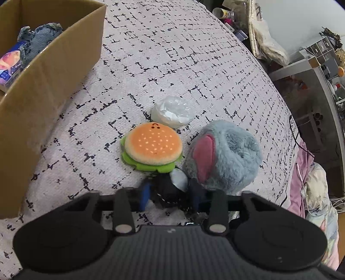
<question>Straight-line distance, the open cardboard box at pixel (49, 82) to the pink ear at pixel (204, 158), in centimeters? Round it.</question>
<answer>15 centimeters</answer>
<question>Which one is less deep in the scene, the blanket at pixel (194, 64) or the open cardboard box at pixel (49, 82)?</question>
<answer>the open cardboard box</answer>
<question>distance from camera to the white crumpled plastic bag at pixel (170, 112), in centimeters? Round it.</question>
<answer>16 centimeters</answer>
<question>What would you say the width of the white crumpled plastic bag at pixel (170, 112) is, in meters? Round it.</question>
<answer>0.05 meters</answer>
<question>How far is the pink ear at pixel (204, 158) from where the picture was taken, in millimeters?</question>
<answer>158 millimeters</answer>
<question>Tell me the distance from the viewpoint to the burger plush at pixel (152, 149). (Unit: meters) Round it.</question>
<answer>0.15 meters</answer>
